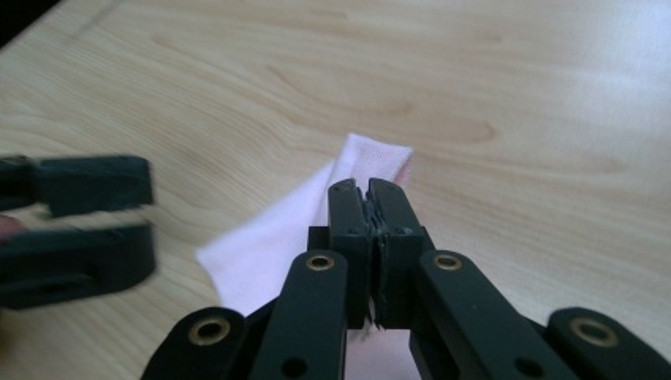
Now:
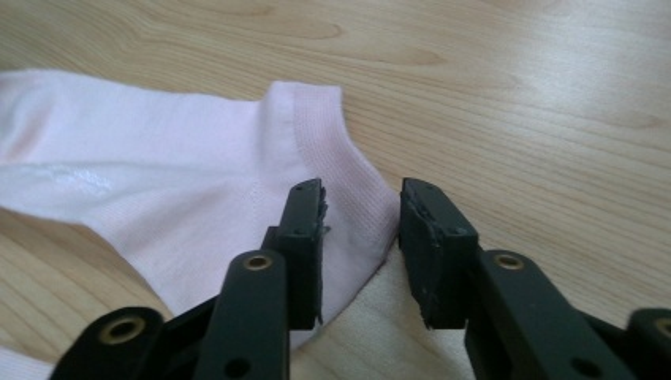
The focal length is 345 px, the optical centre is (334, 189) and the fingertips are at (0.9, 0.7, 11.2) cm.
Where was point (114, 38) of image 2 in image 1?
[262, 147]
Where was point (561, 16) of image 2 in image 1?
out of view
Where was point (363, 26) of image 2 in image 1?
[516, 123]
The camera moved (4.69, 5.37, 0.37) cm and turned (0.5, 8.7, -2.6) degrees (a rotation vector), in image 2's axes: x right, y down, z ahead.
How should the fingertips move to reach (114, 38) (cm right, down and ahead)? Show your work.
In image 1: (262, 147)
Lens distortion: small
With the camera's turn undone = (262, 147) rotated by (-0.5, -8.7, 2.6) degrees = (207, 144)
Disparity in y = 144 − 38 = 106 px
Pixels from centre = 144 − 189 = -45 px
Depth = (focal length × move down − pixels from centre × move ahead) ÷ disparity = (345 × 5.37 − (-45) × 0.37) ÷ 106 = (1852.65 − (-16.65)) ÷ 106 = 1869.3 ÷ 106 = 17.6 cm
Right of the camera ≈ -11.4 cm
Down from the camera ≈ -7.8 cm
Offset = (right, down, depth) − fingertips = (-11.4, -7.8, 17.6) − (0.9, 0.7, 11.2) = (-12.3, -8.5, 6.4) cm
Would closing now pinch that exact spot? no
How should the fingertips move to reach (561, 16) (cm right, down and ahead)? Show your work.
In image 1: out of view, so can't triangulate
Depth by eye ≈ 16.1 cm
Right of the camera ≈ 10.7 cm
Down from the camera ≈ -8.2 cm
Offset = (right, down, depth) − fingertips = (10.7, -8.2, 16.1) − (0.9, 0.7, 11.2) = (9.8, -8.9, 4.9) cm
Would closing now pinch that exact spot? no
